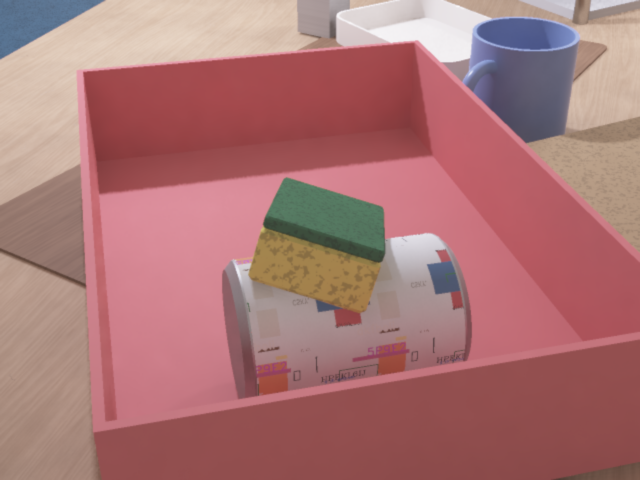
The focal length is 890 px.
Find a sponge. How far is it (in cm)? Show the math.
Position in the image: (320, 245)
Edges: (263, 226), (380, 262)
Apparent size = √((380 − 263)² + (262 − 226)²) = 122 px
True size ≈ 5.4 cm
Distance = focal length × true size / apparent size = 890 × 5.4 / 122 = 39.4 cm
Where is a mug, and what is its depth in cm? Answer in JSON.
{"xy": [524, 74], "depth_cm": 65.2}
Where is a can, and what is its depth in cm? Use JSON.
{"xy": [342, 339], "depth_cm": 40.3}
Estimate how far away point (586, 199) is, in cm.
56.6
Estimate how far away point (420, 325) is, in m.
0.411
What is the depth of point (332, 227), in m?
0.407
